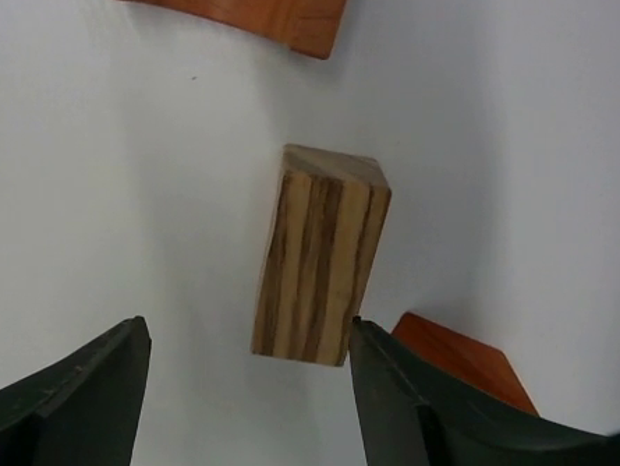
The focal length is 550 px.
direction to move the upright striped block at 319,260 to reach the reddish block at 468,357, left or right: right
The way the upright striped block at 319,260 must go, vertically in the frame, to land at the reddish block at 468,357 is down.
